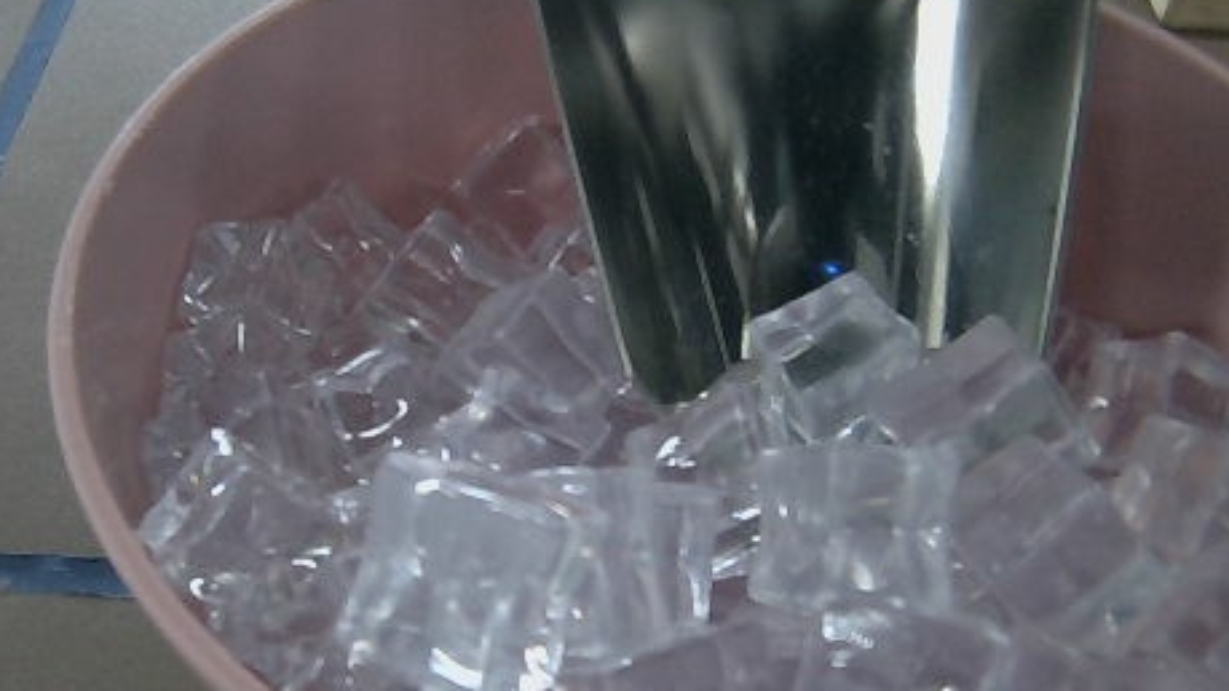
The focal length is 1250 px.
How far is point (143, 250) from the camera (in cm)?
20.0
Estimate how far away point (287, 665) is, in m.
0.170
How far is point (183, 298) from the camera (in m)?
0.209
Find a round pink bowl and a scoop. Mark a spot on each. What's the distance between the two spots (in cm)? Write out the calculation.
Round pink bowl: pixel (1214, 210), depth ≈ 22.0 cm
Scoop: pixel (820, 36), depth ≈ 21.4 cm
Gap across the image ≈ 7.7 cm
Depth gap = 22.0 - 21.4 = 0.6 cm
Straight-line distance = sqrt(gap across the image^2 + depth gap^2) = sqrt(7.7^2 + 0.6^2) = 7.7 cm
